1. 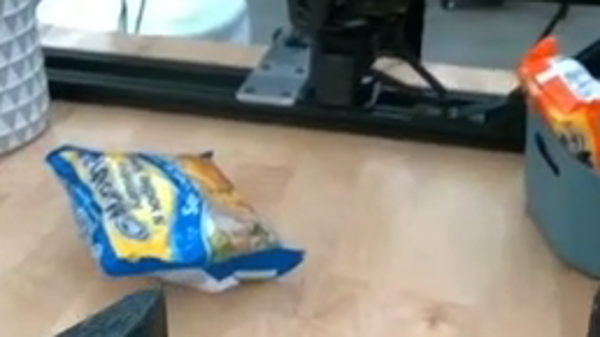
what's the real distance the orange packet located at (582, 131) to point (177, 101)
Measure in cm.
35.5
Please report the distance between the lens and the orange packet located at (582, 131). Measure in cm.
42.1
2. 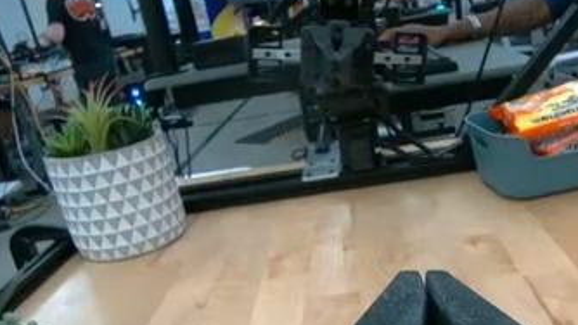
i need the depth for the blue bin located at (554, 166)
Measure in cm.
57.8
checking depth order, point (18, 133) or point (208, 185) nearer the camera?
point (208, 185)
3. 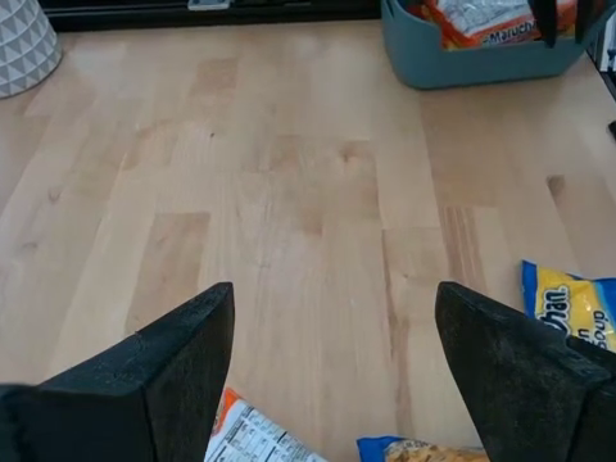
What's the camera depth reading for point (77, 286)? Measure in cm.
31.3
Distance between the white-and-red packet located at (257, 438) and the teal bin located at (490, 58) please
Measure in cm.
36.9
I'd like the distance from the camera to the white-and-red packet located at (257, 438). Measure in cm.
21.7
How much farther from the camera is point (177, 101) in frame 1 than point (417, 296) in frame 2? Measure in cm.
56.7
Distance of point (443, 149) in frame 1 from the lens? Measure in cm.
61.3
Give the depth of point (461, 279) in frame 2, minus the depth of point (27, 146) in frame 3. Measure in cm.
6.0
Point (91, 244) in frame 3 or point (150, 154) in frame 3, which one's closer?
point (91, 244) in frame 3
